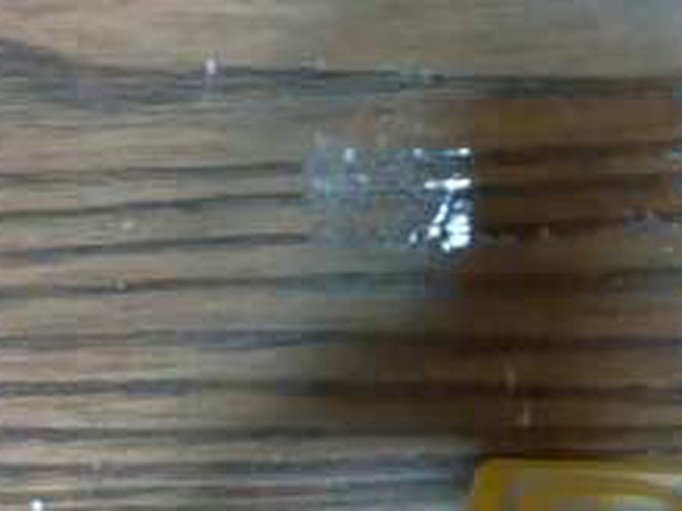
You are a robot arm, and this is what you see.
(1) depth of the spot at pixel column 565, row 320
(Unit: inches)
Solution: Roughly 5 inches.
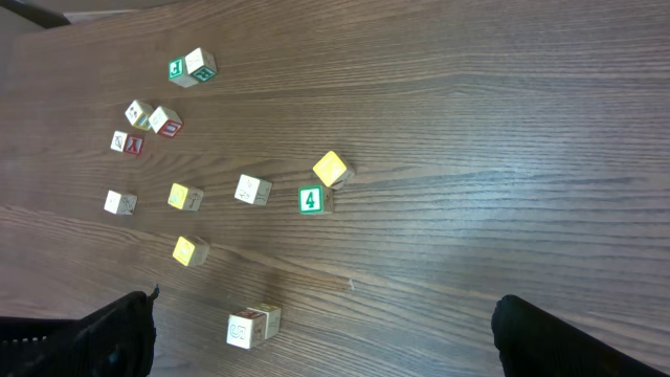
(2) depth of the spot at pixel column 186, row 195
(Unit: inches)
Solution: Roughly 18 inches.
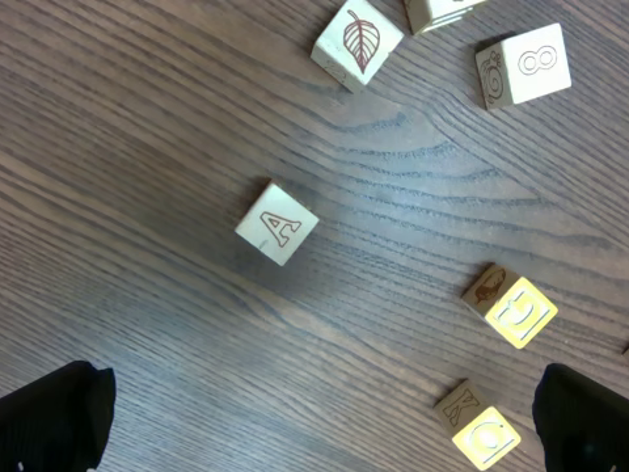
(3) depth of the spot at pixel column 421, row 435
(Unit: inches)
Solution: Roughly 11 inches.
